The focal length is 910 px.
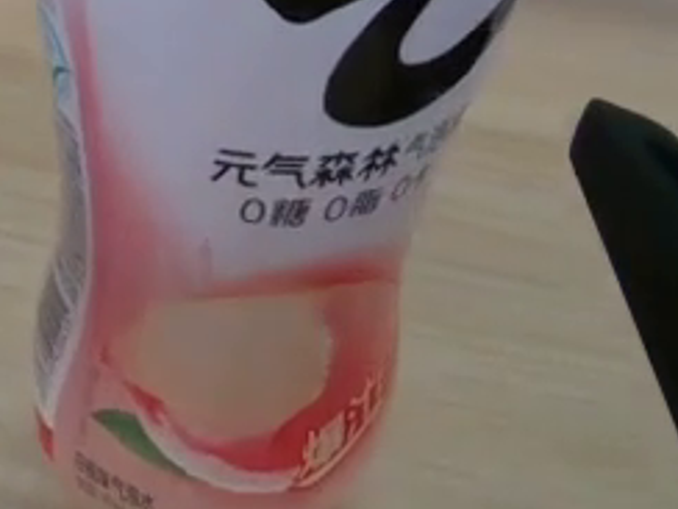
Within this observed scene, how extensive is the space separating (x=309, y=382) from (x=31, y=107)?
168 millimetres

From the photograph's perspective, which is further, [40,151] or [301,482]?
[40,151]

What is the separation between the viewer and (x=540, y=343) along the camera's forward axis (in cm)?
23.5

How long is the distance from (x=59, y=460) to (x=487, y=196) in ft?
0.51

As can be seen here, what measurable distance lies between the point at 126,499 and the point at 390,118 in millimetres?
82

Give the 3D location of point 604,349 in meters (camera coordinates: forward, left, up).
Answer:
(0.238, -0.061, -0.022)

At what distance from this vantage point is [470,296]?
0.793 feet

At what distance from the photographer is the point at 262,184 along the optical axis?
0.335 ft

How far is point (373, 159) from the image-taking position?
10.5cm

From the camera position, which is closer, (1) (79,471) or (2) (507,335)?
(1) (79,471)

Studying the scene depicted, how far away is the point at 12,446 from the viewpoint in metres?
0.18

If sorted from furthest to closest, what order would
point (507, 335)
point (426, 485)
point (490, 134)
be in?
1. point (490, 134)
2. point (507, 335)
3. point (426, 485)

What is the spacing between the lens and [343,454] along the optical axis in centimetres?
15.2

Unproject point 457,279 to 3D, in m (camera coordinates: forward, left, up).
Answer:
(0.245, -0.029, -0.006)

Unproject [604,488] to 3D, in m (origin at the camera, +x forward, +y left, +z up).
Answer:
(0.209, -0.053, -0.048)

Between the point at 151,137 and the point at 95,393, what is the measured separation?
0.175 ft

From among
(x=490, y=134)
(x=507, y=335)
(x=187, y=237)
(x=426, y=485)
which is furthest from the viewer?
(x=490, y=134)

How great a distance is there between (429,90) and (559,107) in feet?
0.72

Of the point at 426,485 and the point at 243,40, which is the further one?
the point at 426,485

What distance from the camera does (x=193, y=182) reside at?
0.10 meters

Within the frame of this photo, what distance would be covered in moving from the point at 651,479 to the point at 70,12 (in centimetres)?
17.1

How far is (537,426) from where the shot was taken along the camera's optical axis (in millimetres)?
217

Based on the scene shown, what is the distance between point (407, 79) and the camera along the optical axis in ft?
0.32
